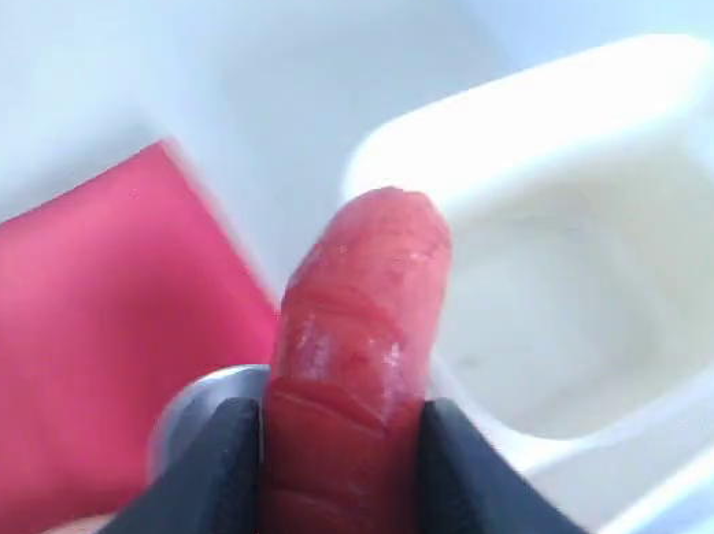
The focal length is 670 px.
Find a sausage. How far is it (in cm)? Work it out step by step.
Pixel: (344, 396)
Edges: (265, 396), (421, 408)
Size in the image = sqrt((421 - 265)^2 + (408 - 396)^2) = 156 px
Real size ≈ 2.4 cm
Distance = focal length * real size / size in the image = 670 * 2.4 / 156 = 10.3 cm
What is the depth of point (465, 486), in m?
0.082
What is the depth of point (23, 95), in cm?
47.7
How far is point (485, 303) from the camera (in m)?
0.443
